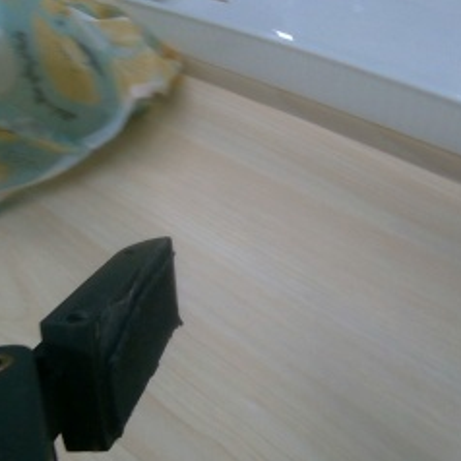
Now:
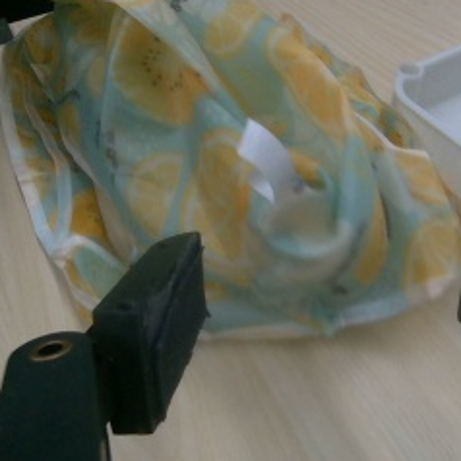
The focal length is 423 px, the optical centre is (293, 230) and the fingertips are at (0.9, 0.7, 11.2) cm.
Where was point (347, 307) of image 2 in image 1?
[89, 133]
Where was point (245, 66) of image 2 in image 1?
out of view
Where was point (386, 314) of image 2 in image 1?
[122, 129]
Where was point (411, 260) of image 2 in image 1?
[116, 78]
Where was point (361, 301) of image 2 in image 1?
[99, 127]
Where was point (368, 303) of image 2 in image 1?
[106, 126]
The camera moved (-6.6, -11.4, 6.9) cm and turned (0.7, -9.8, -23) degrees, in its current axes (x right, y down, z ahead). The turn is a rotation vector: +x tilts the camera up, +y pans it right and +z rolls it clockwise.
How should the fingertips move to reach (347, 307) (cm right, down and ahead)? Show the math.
In image 1: (89, 133)
Lens distortion: small
With the camera's turn undone = (89, 133) rotated by (-0.7, 9.8, 23) degrees = (220, 90)
Shift in y = 90 - 307 = -217 px
Pixels from centre = 90 - 230 = -140 px
Depth = (focal length × move down - pixels from centre × move ahead) / shift = (423 × (-11.4) - (-140) × 6.9) / (-217) = (-4822.2 - (-966)) / (-217) = -3856.2 / (-217) = 17.8 cm
Right of the camera = (x - centre x) × depth / focal length = (347 - 293) × 17.8 / 423 = 2.3 cm
Down from the camera = (y - centre y) × depth / focal length = (307 - 230) × 17.8 / 423 = 3.2 cm
Offset = (right, down, depth) - fingertips = (2.3, 3.2, 17.8) - (0.9, 0.7, 11.2) = (1.4, 2.5, 6.6) cm
Between the fingers? no
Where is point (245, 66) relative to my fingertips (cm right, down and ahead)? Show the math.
In image 1: out of view, so can't triangulate
Depth by eye ≈ 16.9 cm
Right of the camera = (x - centre x) × depth / focal length = (245 - 293) × 16.9 / 423 = -1.9 cm
Down from the camera = (y - centre y) × depth / focal length = (66 - 230) × 16.9 / 423 = -6.6 cm
Offset = (right, down, depth) - fingertips = (-1.9, -6.6, 16.9) - (0.9, 0.7, 11.2) = (-2.8, -7.3, 5.7) cm
Between the fingers? no
